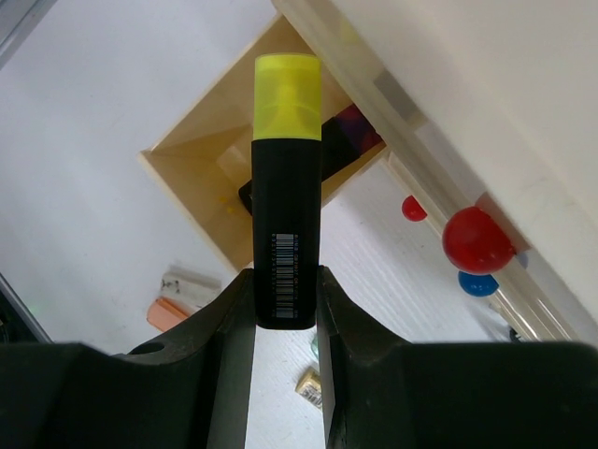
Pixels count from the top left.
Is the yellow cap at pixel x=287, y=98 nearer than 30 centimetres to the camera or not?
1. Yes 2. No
1
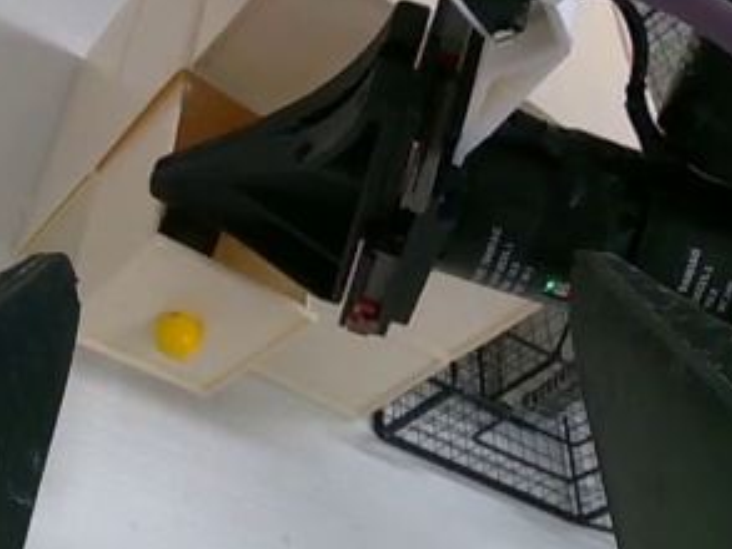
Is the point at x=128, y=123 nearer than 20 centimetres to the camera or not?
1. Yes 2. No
2
